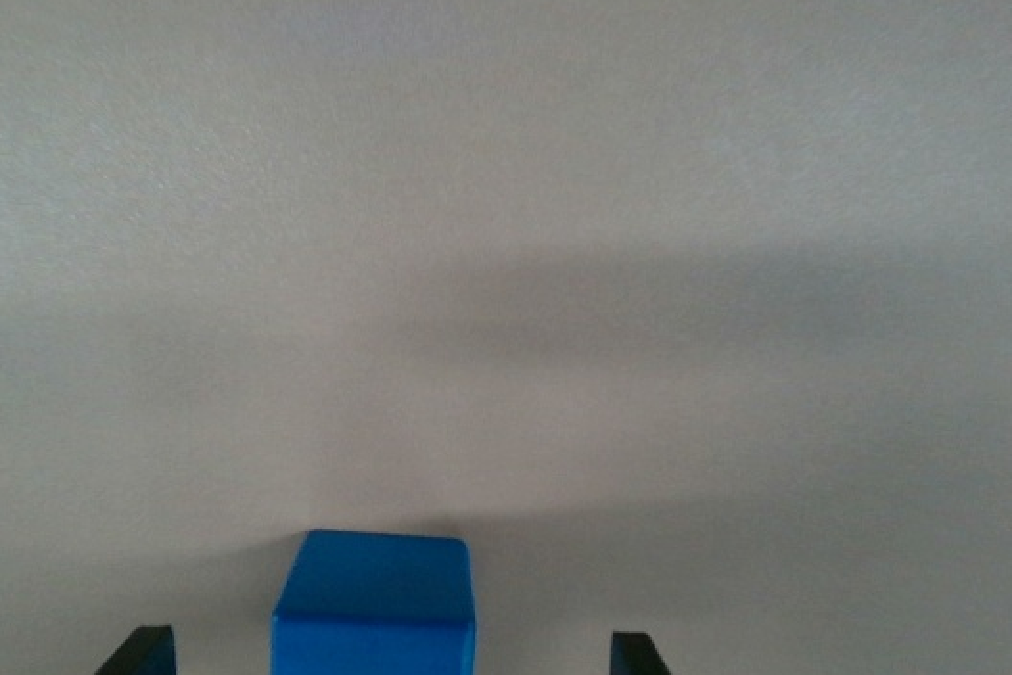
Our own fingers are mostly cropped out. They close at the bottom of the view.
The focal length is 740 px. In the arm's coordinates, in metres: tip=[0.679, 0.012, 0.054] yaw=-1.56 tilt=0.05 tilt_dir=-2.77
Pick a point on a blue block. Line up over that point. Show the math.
Blue block: pixel (374, 616)
Spot straight below the gripper: (402, 625)
Gap right in the image ≈ -0.007 m
Gap up in the image ≈ 0.002 m
Image right, in the arm's axes = (cos(yaw), sin(yaw)) = (cos(-1.56), sin(-1.56)) = (0.011, -1.000)
Image up, in the arm's axes = (-sin(yaw), cos(yaw)) = (1.000, 0.011)
Move = gap right × image right + gap up × image up = -0.007 × (0.011, -1.000) + 0.002 × (1.000, 0.011) = (0.002, 0.007) m
New position = tip + move = (0.679, 0.012) + (0.002, 0.007) = (0.681, 0.019) m
Distance to move = √(0.002² + 0.007²) = 0.007 m
Lined up before the move (within 0.02 m)? 0.007 < 0.02, so yes
